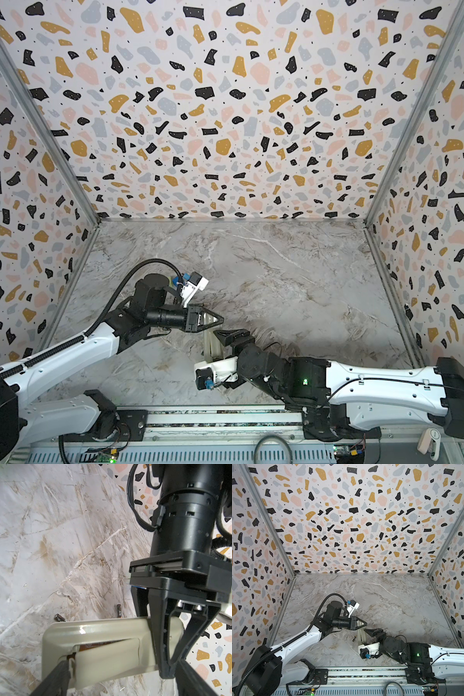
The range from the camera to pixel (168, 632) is 127 millimetres.
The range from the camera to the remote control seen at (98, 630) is 115 millimetres.
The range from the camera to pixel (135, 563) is 164 millimetres.
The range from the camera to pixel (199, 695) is 64 millimetres.
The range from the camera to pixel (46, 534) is 296 millimetres.
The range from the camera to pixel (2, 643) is 206 millimetres.
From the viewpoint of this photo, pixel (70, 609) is 292 millimetres away.
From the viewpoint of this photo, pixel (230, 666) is 538 millimetres away.
